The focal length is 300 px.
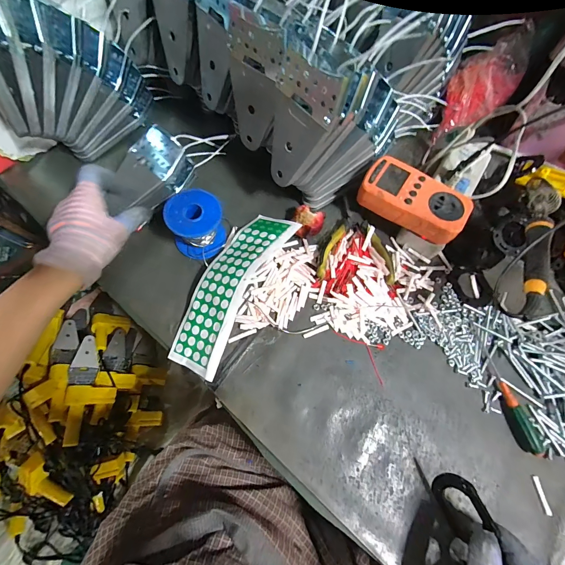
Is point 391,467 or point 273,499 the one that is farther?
point 273,499

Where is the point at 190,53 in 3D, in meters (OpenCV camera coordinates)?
(-0.113, -0.280, 0.365)

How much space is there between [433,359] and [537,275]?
13.8cm

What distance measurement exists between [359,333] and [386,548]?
0.207m

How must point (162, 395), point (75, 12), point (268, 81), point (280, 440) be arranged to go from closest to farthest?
1. point (268, 81)
2. point (280, 440)
3. point (75, 12)
4. point (162, 395)

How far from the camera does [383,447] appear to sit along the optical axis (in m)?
0.320

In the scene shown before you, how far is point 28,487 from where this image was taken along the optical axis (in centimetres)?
79.3

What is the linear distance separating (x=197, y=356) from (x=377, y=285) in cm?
22.9

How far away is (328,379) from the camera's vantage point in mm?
342

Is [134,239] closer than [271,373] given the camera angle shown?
No

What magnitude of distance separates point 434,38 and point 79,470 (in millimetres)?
1160

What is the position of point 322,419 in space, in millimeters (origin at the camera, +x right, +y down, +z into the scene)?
(44, 151, 329)

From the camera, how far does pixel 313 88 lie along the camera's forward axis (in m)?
0.258

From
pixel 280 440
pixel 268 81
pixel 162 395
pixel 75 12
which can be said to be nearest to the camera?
pixel 268 81

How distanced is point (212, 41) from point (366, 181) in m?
0.231

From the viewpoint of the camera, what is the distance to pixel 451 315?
1.229ft

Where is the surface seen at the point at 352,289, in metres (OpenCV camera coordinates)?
(0.087, 0.008, 0.369)

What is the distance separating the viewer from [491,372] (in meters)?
0.352

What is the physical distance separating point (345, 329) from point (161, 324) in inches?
8.61

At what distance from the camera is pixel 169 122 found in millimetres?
468

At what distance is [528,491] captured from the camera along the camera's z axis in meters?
0.317

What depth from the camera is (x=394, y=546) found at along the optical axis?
289mm

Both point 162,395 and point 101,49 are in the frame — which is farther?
point 162,395
